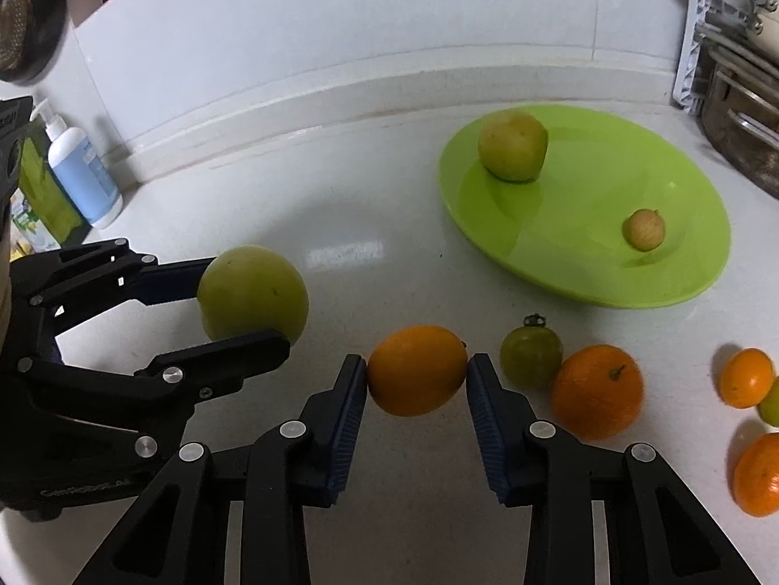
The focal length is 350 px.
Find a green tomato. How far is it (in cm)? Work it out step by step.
Location: (531, 352)
Edge pixels: (507, 380), (556, 333)
Span in the image = √((556 - 507)² + (380 - 333)²) = 68 px
Physical span ≈ 2.9 cm
Distance = focal length · physical span / span in the image = 350 · 2.9 / 68 = 14.9 cm
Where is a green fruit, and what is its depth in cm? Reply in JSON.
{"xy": [253, 289], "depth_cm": 12.2}
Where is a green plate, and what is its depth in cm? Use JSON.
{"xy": [581, 270], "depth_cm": 17.6}
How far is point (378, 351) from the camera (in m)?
0.121
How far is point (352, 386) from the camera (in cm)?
10.0
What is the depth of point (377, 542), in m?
0.113
